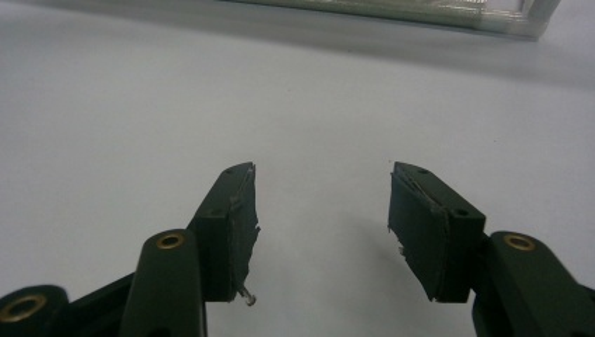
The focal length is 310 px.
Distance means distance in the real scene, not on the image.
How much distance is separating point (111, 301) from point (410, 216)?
0.073 m

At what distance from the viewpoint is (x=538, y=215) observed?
0.392ft

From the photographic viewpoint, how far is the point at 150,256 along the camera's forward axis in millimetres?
62

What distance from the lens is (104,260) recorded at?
0.129 metres

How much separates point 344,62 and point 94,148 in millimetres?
151

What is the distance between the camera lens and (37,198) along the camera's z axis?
0.152 meters

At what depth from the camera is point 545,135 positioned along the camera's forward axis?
14.0cm

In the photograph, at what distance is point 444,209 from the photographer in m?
0.069

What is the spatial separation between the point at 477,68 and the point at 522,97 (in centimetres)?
2.9

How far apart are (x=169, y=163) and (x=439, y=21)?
182mm

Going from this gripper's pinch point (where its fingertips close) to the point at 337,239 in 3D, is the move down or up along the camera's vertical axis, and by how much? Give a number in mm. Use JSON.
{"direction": "down", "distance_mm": 22}

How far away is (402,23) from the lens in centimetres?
20.0

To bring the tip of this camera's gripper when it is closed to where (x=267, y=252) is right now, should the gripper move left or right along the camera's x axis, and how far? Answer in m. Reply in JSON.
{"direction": "left", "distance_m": 0.021}

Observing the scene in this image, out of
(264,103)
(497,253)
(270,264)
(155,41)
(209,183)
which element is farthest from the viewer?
(155,41)

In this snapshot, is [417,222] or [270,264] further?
[270,264]

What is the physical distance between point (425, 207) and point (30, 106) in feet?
0.794

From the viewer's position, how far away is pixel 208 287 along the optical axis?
71mm

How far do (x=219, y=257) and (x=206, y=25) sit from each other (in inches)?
8.16

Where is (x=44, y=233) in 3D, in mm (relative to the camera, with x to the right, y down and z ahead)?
(-117, 30, 140)

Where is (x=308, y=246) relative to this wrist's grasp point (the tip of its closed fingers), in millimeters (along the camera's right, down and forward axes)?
(-4, 25, 10)

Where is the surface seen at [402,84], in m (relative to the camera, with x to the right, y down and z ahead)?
(0.058, -0.046, 0.168)

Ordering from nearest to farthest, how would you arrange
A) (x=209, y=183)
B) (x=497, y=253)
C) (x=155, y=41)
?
1. (x=497, y=253)
2. (x=209, y=183)
3. (x=155, y=41)

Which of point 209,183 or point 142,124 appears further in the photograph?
point 142,124

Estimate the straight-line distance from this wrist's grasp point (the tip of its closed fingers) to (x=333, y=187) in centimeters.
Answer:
2.6

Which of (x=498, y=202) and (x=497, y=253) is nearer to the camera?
(x=497, y=253)

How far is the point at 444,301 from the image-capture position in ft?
0.236

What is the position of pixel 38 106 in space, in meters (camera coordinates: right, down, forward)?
(-0.166, -0.040, 0.195)
